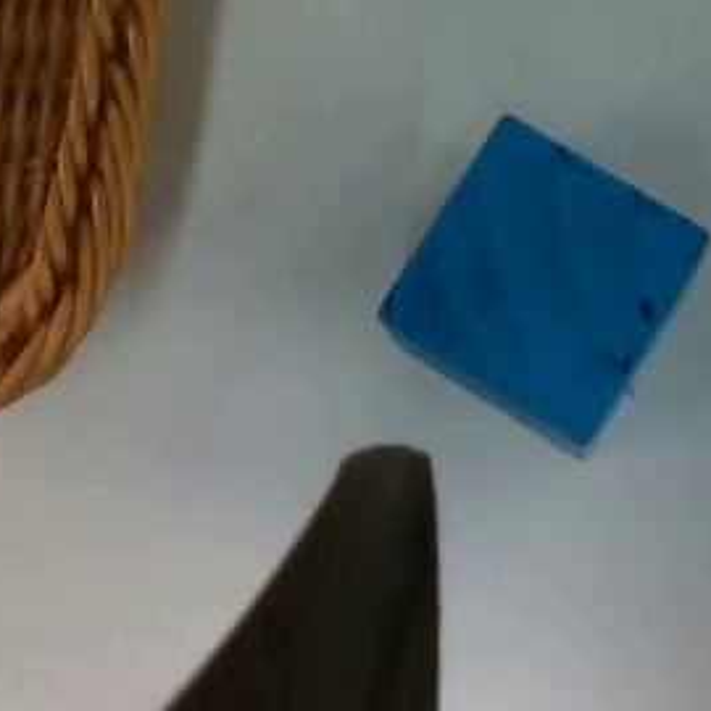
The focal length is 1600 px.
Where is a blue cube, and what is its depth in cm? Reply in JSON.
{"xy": [546, 280], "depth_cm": 31.8}
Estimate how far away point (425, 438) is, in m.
0.357
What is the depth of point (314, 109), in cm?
37.9
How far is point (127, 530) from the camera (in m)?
0.355
